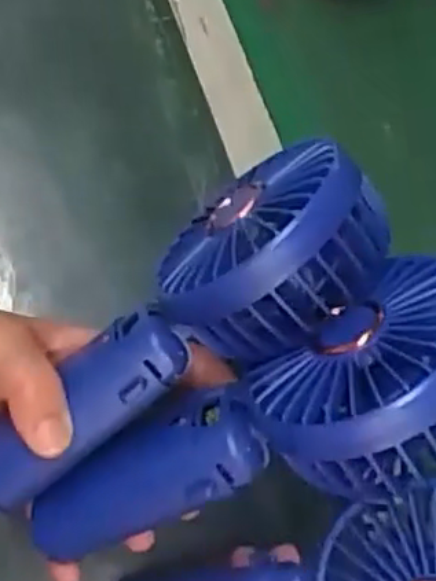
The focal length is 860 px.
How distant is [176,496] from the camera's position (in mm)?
319

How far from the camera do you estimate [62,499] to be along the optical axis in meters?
0.329

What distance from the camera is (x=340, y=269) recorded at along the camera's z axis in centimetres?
30.2

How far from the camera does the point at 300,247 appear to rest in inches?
11.37

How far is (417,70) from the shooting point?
0.765m

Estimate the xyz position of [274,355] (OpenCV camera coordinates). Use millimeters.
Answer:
(19, 22, 313)

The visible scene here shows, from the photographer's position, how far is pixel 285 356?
0.315 metres

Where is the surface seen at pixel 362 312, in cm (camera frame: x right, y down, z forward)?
(5.1, 0.7, 31.7)

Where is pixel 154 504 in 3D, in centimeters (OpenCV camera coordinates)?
(-2.4, 7.6, 32.2)

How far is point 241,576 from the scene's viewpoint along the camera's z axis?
34.7cm

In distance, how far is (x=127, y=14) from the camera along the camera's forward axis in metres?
0.453

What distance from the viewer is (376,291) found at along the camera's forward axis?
1.026ft
